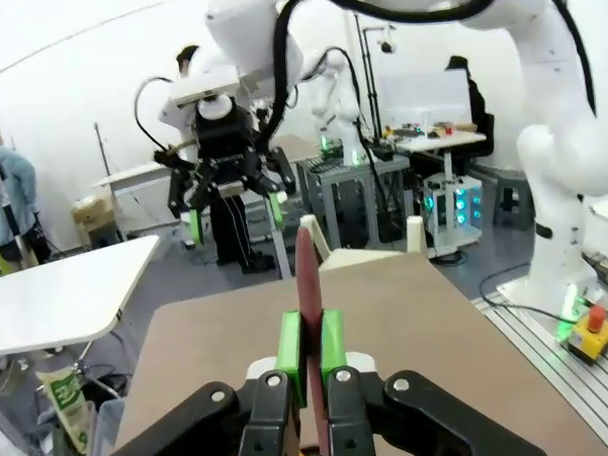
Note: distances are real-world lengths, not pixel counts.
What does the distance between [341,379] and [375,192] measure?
2.565 meters

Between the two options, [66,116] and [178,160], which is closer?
[178,160]

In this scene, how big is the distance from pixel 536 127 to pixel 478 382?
1.707 feet

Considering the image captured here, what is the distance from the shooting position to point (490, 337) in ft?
1.644

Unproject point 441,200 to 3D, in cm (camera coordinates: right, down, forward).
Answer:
(100.3, -20.3, 255.1)

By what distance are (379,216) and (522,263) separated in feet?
3.708

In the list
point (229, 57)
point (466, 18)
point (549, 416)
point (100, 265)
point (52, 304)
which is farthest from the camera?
point (100, 265)

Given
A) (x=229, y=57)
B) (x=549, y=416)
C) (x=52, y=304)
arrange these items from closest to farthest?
(x=549, y=416) → (x=229, y=57) → (x=52, y=304)

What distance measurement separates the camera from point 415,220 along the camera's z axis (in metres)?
1.069

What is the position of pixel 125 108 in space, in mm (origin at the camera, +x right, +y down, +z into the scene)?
(-1977, -1329, 3606)

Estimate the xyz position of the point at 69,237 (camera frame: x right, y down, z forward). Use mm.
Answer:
(-2910, 98, 3911)

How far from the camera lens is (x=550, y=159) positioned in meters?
0.566

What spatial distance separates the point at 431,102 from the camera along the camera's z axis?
2332 mm

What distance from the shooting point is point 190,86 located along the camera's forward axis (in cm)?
37.2

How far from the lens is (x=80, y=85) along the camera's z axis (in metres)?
3.420

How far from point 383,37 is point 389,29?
8.9cm

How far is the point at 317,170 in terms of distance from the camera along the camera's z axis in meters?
2.407

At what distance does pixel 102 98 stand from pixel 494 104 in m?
4.246

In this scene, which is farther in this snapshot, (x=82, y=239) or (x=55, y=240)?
(x=55, y=240)

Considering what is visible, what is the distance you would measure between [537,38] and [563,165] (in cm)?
22.7

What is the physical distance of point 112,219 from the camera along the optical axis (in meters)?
3.400

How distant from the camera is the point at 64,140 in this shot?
3.562 m

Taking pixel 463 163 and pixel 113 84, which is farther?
pixel 113 84
